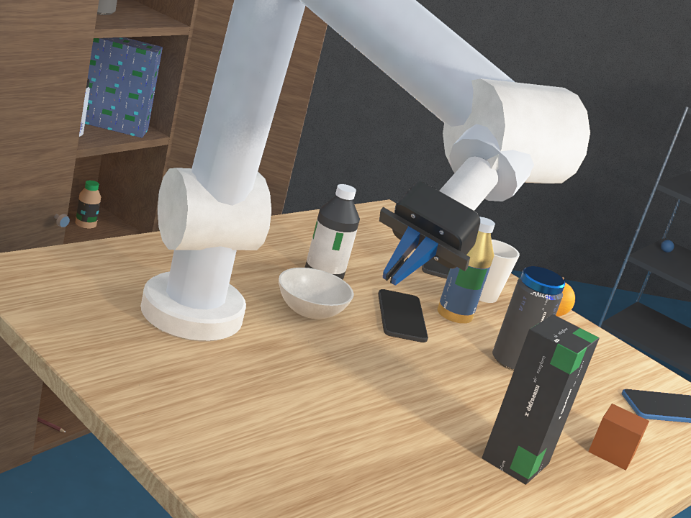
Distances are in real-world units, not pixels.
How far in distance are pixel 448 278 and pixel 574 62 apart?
2417mm

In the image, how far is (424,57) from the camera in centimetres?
112.9

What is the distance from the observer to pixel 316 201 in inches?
156.11

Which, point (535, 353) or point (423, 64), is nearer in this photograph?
point (423, 64)

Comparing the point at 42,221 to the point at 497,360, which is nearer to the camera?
the point at 497,360

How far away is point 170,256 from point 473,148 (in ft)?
2.17

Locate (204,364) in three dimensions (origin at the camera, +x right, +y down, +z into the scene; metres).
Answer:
(-0.185, 0.138, 1.353)

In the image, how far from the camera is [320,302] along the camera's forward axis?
158.1cm

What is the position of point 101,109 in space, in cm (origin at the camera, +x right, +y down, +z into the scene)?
(-53.1, -32.6, 226.0)

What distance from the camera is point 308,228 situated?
183.5 cm

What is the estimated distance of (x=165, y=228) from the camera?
1383 millimetres

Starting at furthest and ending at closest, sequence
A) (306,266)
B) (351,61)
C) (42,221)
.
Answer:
(351,61) > (42,221) > (306,266)

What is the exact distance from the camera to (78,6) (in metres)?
1.95

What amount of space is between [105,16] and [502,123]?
1.30 metres

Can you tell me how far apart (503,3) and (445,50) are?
2.71m

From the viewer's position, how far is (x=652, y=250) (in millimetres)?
3301

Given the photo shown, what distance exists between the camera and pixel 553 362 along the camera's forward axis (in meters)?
1.23
